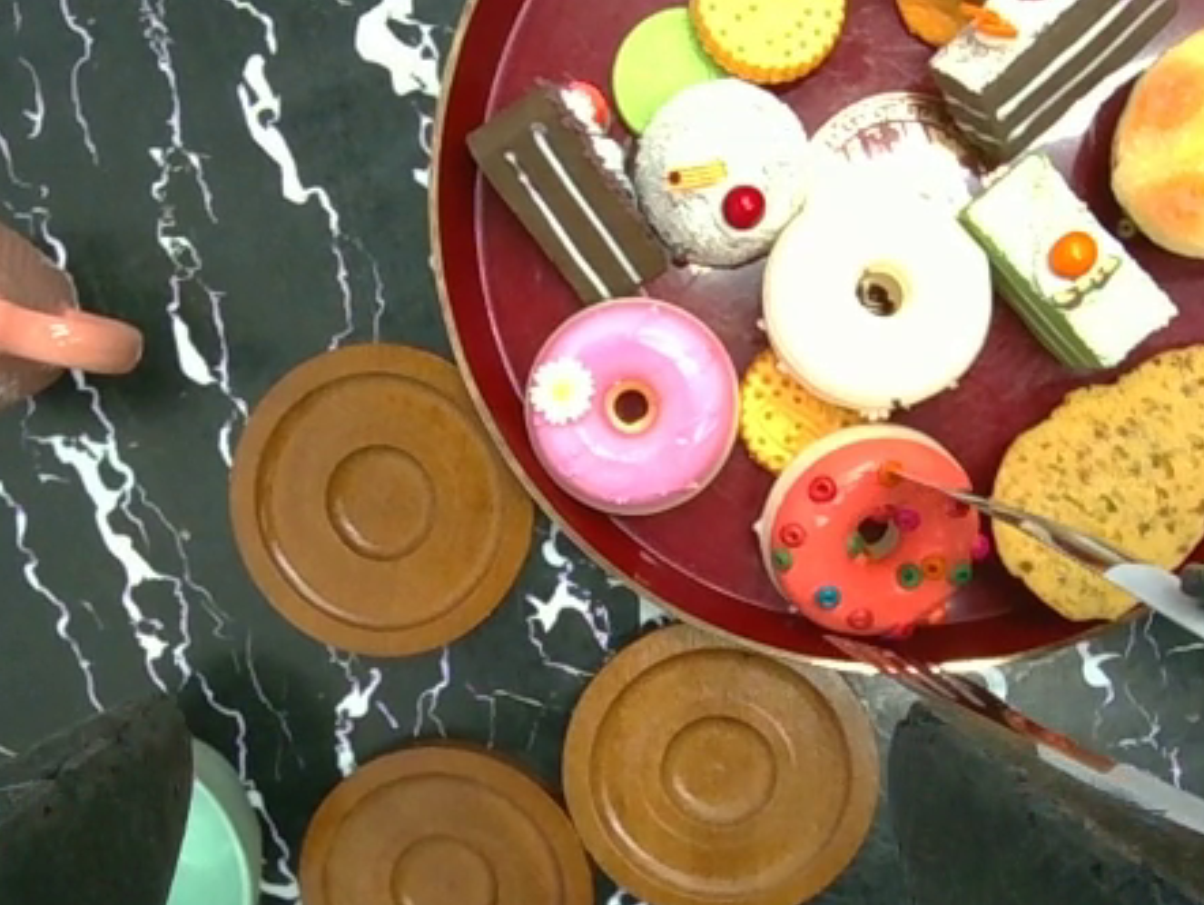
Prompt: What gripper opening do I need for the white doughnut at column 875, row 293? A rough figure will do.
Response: 3 inches.

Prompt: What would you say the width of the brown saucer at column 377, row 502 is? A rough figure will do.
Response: 4 inches.

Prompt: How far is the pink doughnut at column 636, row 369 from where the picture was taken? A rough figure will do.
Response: 15 inches.

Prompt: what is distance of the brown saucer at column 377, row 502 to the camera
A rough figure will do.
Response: 16 inches.

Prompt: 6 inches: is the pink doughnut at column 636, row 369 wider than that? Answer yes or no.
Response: No.

